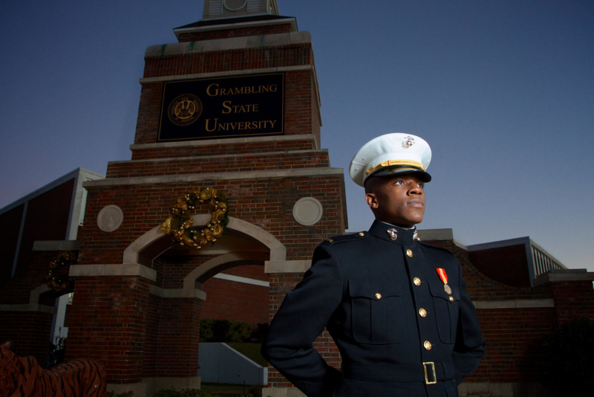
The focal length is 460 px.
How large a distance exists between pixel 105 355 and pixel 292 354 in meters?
7.29

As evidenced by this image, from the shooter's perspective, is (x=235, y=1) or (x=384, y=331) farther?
(x=235, y=1)

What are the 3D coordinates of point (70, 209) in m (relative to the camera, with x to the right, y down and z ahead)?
(-10.29, 0.49, 20.95)

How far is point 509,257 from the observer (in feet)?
71.5

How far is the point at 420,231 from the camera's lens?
35.8ft

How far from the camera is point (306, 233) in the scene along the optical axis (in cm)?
814

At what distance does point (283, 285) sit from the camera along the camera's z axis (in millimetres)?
7926

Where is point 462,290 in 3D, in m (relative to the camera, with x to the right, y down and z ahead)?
(0.85, 0.47, 2.35)

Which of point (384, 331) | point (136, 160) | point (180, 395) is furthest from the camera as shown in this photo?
point (136, 160)

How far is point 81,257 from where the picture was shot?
28.7 ft

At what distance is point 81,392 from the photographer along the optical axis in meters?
6.27

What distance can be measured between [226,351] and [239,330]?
2505mm

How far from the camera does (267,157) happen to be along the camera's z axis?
356 inches

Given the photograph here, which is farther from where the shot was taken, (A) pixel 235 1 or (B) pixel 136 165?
(A) pixel 235 1

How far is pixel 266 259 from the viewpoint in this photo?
445 inches

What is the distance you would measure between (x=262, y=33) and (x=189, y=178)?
4453 mm

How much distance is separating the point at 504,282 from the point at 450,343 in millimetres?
21963

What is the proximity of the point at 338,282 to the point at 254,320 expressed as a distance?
2113cm

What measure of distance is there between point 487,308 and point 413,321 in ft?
29.5

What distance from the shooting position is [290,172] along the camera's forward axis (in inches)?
336

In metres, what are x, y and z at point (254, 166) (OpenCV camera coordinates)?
(-0.84, -0.63, 9.04)

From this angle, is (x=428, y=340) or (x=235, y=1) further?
(x=235, y=1)

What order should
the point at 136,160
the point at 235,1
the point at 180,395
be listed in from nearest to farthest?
1. the point at 180,395
2. the point at 136,160
3. the point at 235,1
